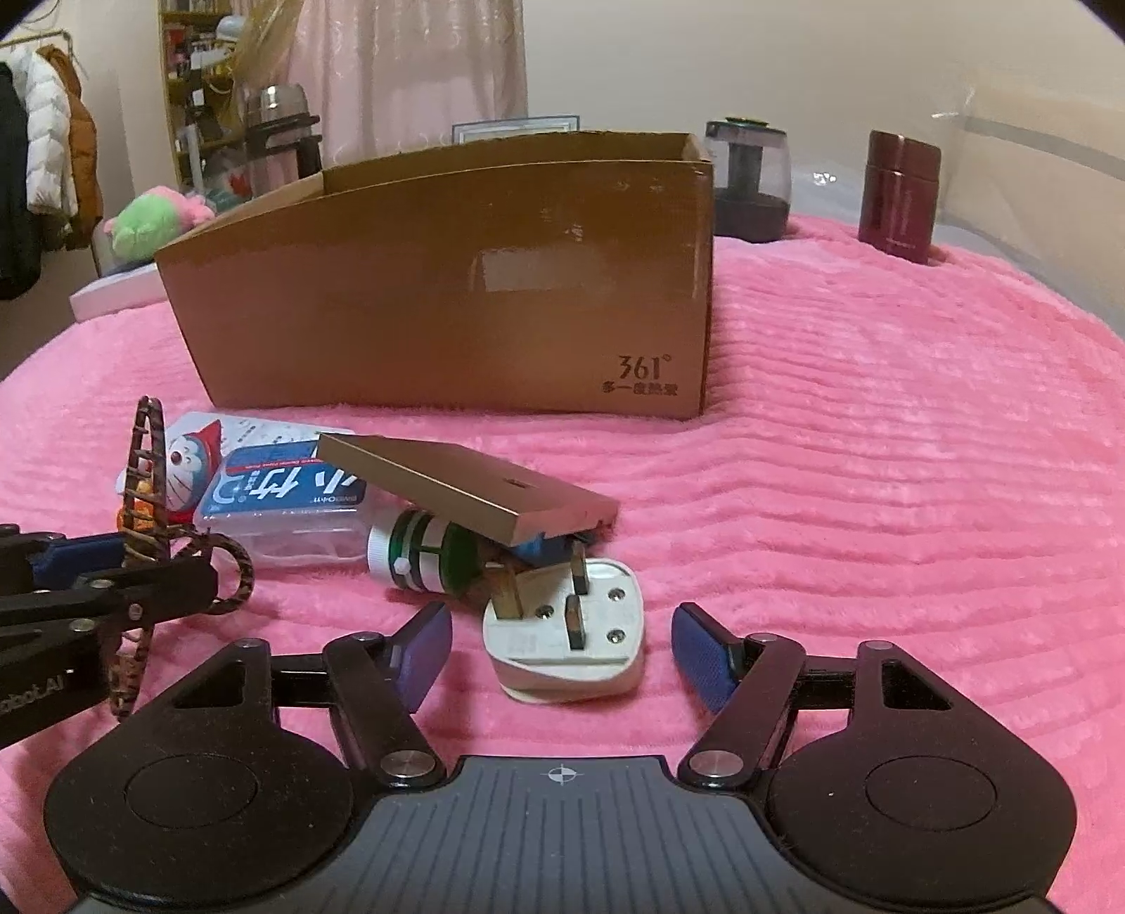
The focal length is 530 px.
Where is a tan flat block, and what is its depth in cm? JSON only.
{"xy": [472, 489], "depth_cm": 15.1}
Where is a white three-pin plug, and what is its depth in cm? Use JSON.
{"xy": [567, 633], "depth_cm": 15.3}
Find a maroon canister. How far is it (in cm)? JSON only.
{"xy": [901, 197], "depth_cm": 51.2}
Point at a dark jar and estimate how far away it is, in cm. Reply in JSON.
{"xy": [749, 187], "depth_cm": 52.9}
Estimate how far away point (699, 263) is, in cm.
20.5
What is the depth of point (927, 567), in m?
0.18
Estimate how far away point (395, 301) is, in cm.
24.1
